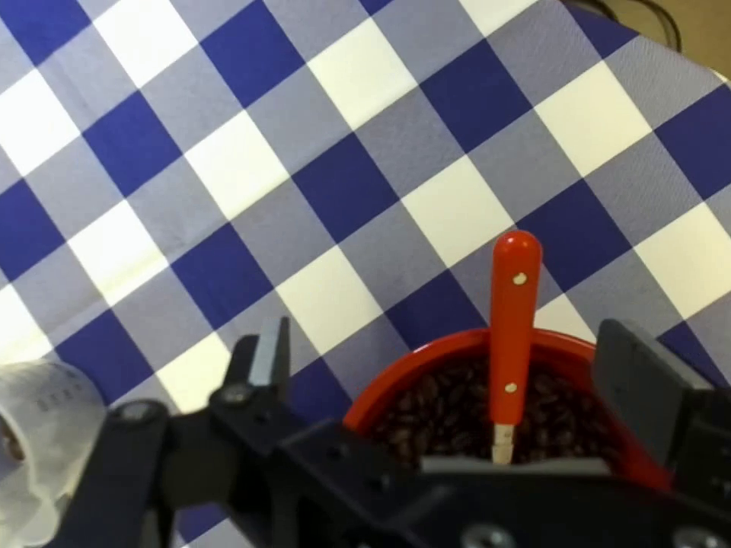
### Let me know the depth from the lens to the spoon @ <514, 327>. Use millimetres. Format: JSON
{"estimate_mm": 213}

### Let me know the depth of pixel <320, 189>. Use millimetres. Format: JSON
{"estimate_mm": 295}

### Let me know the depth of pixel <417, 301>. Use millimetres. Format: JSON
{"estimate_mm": 296}

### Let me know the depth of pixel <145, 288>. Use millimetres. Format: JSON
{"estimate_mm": 299}

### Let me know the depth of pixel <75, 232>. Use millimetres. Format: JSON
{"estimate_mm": 300}

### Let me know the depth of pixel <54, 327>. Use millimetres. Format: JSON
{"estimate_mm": 302}

